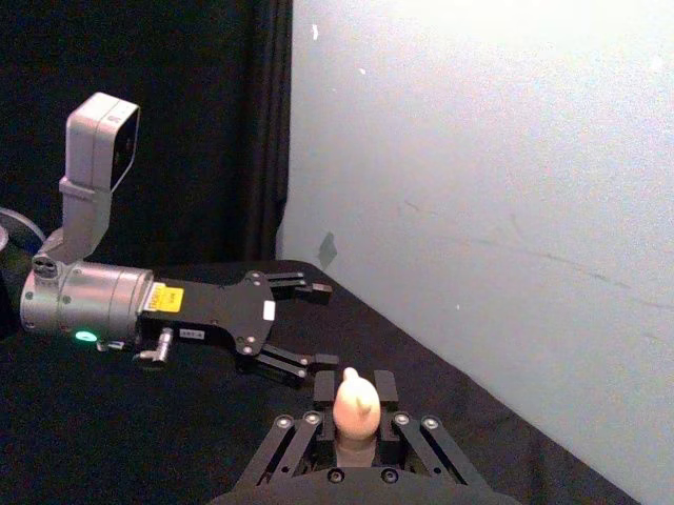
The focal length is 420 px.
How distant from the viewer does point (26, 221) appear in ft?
1.068

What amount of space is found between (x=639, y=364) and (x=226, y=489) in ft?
1.191

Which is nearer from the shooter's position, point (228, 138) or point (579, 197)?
point (579, 197)

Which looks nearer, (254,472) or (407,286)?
(254,472)

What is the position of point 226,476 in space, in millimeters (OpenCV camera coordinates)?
(-87, 181, 334)

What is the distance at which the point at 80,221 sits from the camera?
25.0cm

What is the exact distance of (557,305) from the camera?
1.376ft

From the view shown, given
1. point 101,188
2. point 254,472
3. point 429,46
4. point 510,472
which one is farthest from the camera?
point 429,46

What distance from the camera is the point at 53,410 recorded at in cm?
37.8

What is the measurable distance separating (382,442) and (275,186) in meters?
0.845

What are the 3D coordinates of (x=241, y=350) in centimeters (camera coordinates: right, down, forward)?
(-6.6, 7.0, 29.4)

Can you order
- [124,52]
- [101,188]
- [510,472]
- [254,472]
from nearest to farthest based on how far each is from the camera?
[254,472] < [101,188] < [510,472] < [124,52]

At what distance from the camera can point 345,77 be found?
2.356 feet

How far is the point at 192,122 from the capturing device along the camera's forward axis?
0.855m

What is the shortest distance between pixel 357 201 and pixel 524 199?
318 mm

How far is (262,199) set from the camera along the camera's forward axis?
3.083 feet

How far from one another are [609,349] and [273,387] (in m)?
0.334

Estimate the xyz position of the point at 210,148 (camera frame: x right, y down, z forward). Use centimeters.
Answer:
(-26.7, -22.4, 88.8)

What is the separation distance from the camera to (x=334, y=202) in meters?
0.779

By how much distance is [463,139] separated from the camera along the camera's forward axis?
0.508 metres

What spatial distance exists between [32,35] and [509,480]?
93.7cm

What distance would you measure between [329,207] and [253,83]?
333 mm

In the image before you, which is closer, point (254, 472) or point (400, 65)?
point (254, 472)
